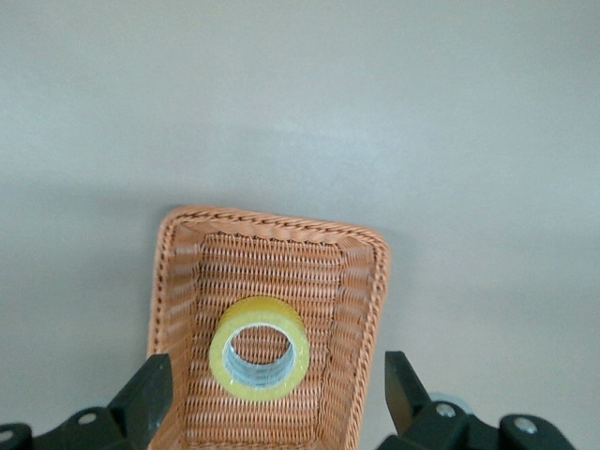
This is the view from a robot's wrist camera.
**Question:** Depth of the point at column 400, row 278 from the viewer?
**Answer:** 45.9 cm

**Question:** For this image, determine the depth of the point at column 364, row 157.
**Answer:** 43.5 cm

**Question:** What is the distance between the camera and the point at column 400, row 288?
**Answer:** 46.1 cm

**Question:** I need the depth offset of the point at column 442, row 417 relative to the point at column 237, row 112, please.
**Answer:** -31.4 cm

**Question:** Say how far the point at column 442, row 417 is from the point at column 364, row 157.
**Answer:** 36.3 cm

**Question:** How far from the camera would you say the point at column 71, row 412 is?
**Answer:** 43.8 cm

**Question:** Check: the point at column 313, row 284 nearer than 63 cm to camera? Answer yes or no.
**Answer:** yes

